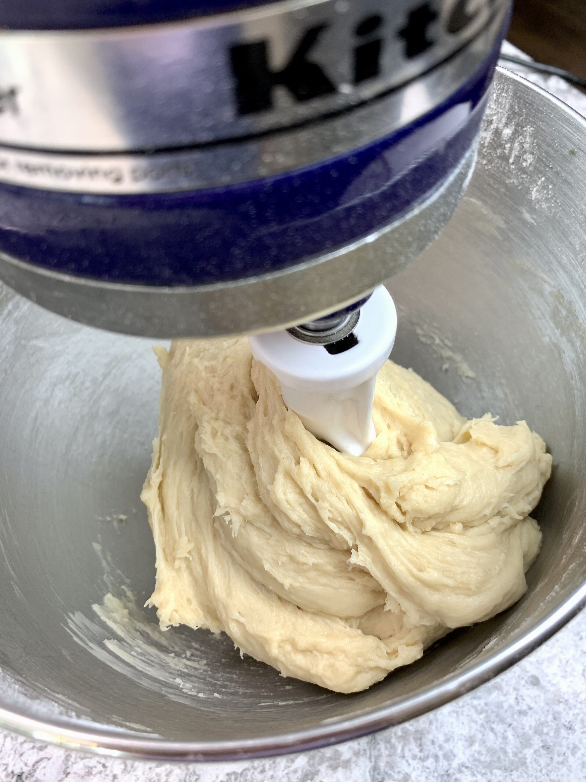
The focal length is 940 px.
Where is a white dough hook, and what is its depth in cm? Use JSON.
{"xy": [334, 371], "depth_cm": 31.1}
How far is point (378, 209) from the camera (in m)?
0.241
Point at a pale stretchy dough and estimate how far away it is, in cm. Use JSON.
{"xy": [333, 520], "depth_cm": 38.1}
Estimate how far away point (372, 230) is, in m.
0.244
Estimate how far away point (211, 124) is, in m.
0.216
